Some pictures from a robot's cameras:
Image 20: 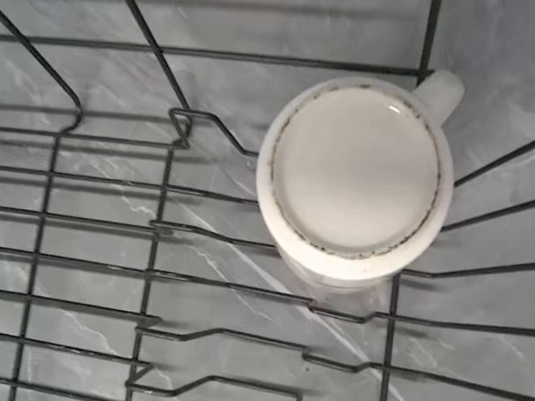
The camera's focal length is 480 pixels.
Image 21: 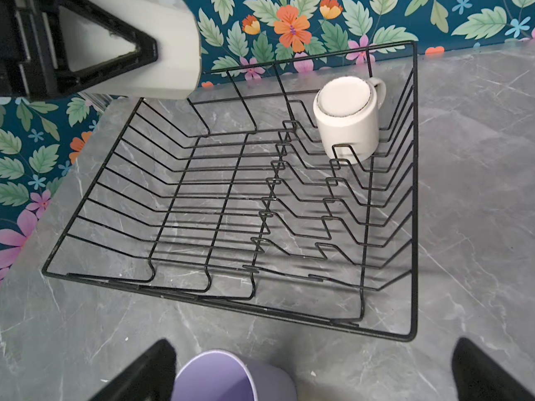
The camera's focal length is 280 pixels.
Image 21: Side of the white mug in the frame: right.
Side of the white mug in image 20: right.
